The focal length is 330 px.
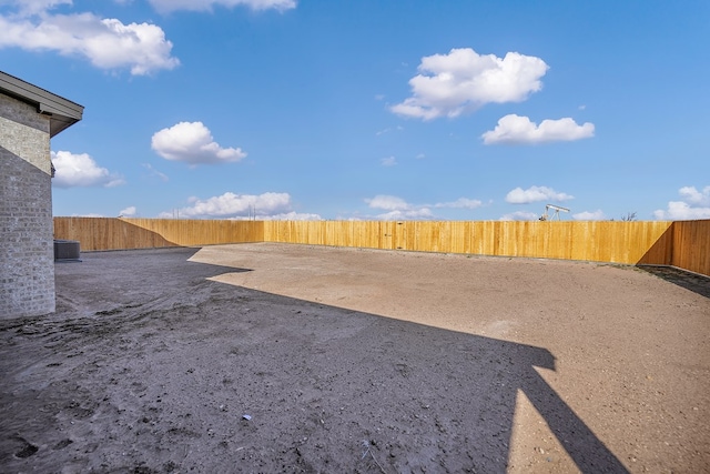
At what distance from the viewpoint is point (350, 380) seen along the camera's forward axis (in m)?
3.67

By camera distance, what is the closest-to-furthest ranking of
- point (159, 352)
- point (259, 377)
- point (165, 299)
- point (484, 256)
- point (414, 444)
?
1. point (414, 444)
2. point (259, 377)
3. point (159, 352)
4. point (165, 299)
5. point (484, 256)

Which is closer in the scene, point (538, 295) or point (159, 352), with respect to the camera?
point (159, 352)

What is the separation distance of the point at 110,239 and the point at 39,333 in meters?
18.3

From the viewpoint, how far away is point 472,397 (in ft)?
11.0

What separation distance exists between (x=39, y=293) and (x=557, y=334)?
30.3ft

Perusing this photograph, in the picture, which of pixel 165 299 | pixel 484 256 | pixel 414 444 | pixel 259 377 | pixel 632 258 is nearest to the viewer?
pixel 414 444

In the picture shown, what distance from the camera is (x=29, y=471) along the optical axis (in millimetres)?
2297

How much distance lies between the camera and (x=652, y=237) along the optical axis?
43.9 feet

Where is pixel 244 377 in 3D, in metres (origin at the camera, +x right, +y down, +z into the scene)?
(-1.24, 1.58, 3.69)

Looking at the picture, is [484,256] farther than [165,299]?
Yes

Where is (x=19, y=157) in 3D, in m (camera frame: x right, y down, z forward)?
(-5.99, -1.43, 5.88)

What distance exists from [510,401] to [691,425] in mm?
1511

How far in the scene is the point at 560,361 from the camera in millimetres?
4316

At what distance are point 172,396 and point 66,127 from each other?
737 cm

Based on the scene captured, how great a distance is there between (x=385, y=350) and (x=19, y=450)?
11.9 feet

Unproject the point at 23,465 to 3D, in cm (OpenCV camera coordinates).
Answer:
(-237, 163, 235)

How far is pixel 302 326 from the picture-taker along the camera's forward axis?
5.54 meters

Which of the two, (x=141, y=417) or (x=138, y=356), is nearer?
(x=141, y=417)

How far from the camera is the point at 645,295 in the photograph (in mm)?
8211

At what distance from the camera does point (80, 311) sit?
6.46 metres

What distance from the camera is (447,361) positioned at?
4.23 m

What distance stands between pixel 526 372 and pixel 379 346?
1854 mm
